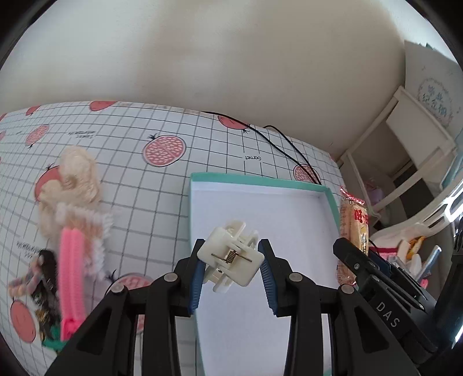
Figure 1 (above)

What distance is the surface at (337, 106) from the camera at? approx. 34cm
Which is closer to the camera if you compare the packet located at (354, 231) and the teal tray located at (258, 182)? the packet
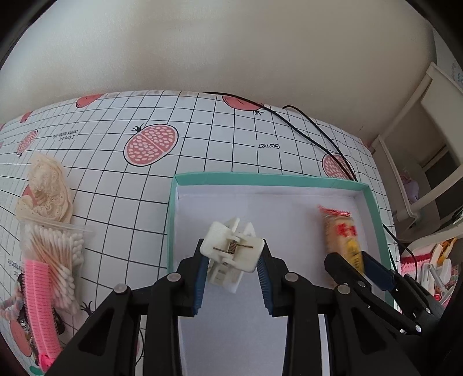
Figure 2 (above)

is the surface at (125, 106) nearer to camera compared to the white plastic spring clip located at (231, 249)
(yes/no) no
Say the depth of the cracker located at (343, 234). approx. 14cm
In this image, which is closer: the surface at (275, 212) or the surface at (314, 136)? the surface at (275, 212)
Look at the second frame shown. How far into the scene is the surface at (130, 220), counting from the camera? approx. 15cm
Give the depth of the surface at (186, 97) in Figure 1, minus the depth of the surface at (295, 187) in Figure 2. 18cm
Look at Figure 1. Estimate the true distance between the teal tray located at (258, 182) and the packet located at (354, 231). approx. 14cm
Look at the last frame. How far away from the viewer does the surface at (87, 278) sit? approx. 11cm
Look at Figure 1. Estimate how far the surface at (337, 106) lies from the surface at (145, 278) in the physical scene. approx. 51cm
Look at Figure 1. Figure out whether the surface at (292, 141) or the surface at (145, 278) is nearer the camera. the surface at (145, 278)
